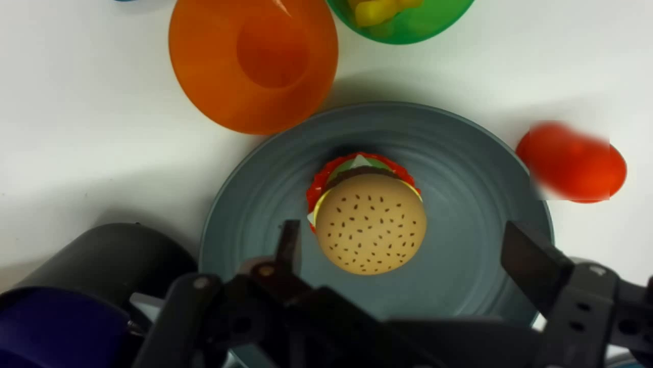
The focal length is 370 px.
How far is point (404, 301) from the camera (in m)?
0.32
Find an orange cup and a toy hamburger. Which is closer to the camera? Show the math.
Orange cup: pixel (255, 46), depth ≈ 24.5 cm
Toy hamburger: pixel (366, 206), depth ≈ 21.4 cm
Compare the depths: 21.4 < 24.5
Closer: toy hamburger
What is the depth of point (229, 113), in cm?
19.7
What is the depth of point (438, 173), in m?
0.27
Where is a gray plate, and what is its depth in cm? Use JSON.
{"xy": [470, 174], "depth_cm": 27.0}
